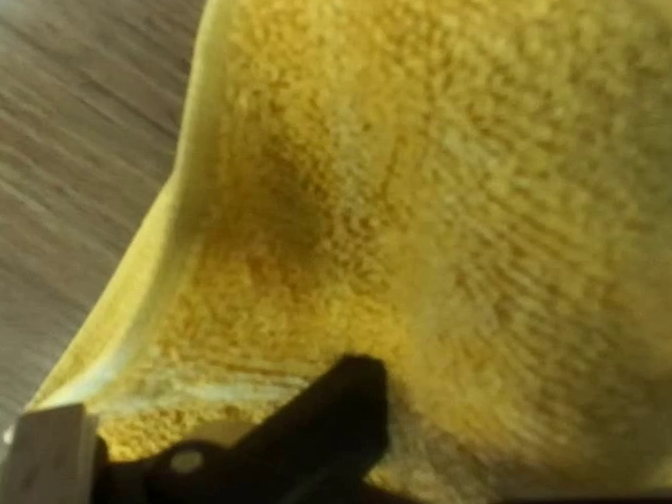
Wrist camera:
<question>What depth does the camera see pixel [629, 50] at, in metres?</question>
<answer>0.103</answer>
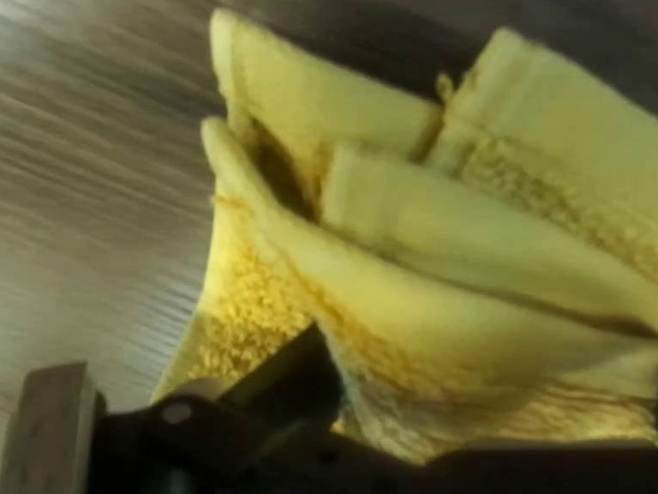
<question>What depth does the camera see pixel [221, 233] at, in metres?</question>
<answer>0.134</answer>
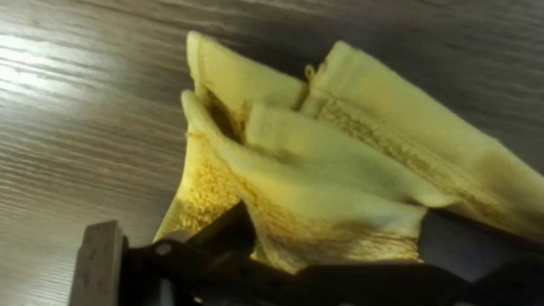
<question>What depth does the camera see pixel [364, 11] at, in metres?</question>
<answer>0.101</answer>
